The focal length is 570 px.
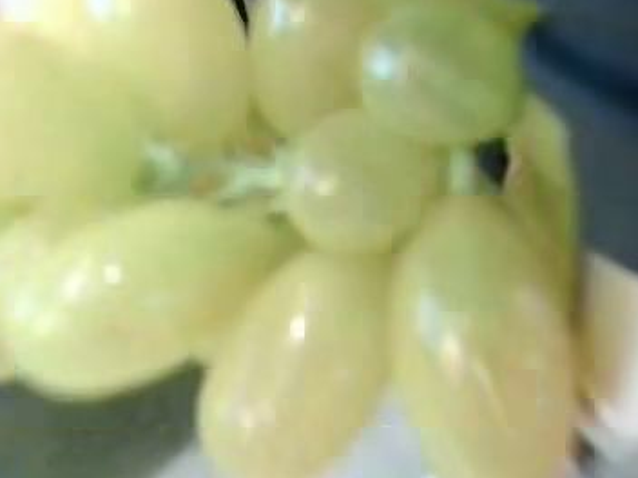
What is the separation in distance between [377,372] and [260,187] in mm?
26

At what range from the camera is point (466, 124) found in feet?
0.19

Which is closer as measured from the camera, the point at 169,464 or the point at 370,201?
the point at 370,201

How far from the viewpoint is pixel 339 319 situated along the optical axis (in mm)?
63

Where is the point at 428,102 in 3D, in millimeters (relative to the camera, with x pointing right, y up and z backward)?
(12, 15, -57)

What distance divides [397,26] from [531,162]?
0.075 feet

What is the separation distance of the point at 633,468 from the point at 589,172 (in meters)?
0.10

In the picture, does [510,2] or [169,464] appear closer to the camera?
[510,2]

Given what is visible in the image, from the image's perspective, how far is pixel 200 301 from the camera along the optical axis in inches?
2.76

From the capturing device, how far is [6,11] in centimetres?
6.8

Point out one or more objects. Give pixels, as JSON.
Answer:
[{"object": "grapes", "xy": [307, 276]}]

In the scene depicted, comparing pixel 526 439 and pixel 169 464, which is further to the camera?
pixel 169 464

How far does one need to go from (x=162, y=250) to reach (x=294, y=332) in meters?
0.02

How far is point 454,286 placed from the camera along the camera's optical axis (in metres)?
0.06

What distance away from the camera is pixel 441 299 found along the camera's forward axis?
0.189 ft

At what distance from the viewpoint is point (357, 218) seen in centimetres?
6.0

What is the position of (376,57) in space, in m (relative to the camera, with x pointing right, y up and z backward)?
(0.006, 0.020, -0.059)

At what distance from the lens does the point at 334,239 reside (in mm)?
62
